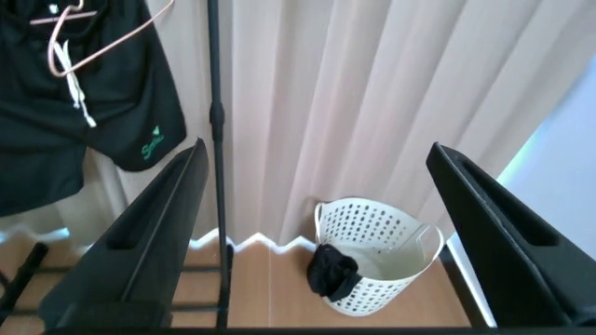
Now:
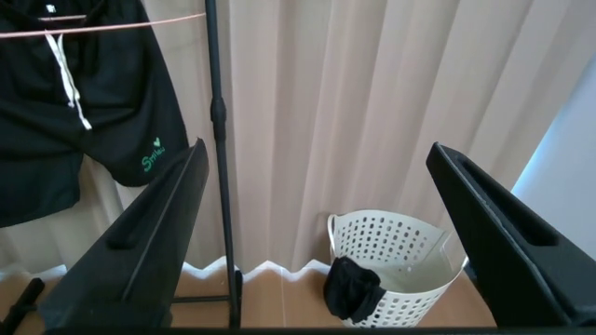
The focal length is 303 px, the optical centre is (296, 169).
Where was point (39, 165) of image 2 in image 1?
[46, 157]
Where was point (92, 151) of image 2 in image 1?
[96, 144]
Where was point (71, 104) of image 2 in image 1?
[76, 105]
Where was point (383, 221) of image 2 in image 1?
[367, 208]
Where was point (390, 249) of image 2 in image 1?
[372, 234]
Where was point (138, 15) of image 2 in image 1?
[139, 12]
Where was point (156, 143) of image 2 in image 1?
[156, 132]
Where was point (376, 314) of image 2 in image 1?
[352, 295]
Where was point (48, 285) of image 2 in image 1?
[52, 249]
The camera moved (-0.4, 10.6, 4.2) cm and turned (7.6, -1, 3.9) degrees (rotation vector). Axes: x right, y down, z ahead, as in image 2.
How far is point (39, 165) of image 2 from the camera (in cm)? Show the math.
In image 1: (46, 157)
Lens distortion: small
With the camera's turn undone = (46, 157) rotated by (-7.6, 1, -3.9) degrees = (54, 214)
Parallax in y = 214 - 165 = 49 px
Pixels from centre = 214 - 169 = 45 px
Depth = (focal length × move down - pixels from centre × move ahead) / parallax = (303 × 10.6 - 45 × 4.2) / 49 = (3211.8 - 189) / 49 = 3022.8 / 49 = 61.7 cm
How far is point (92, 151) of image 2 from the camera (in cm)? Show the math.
In image 1: (96, 144)
Lens distortion: small
With the camera's turn undone = (96, 144) rotated by (-7.6, 1, -3.9) degrees = (103, 198)
Parallax in y = 198 - 151 = 47 px
Pixels from centre = 198 - 169 = 29 px
Depth = (focal length × move down - pixels from centre × move ahead) / parallax = (303 × 10.6 - 29 × 4.2) / 47 = (3211.8 - 121.8) / 47 = 3090 / 47 = 65.7 cm
